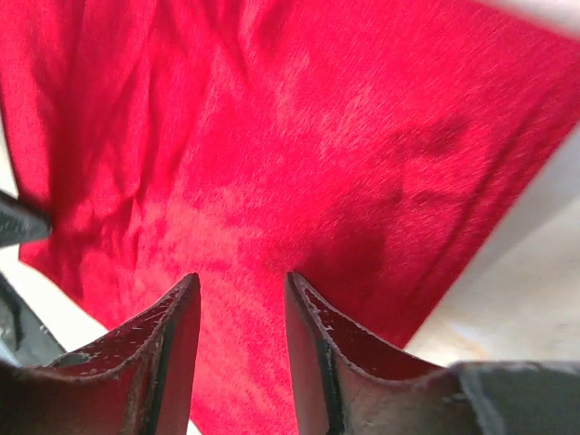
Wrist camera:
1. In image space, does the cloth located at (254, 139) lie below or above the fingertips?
In the picture, the cloth located at (254, 139) is above the fingertips.
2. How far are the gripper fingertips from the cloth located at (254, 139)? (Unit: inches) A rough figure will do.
2 inches from the fingertips.
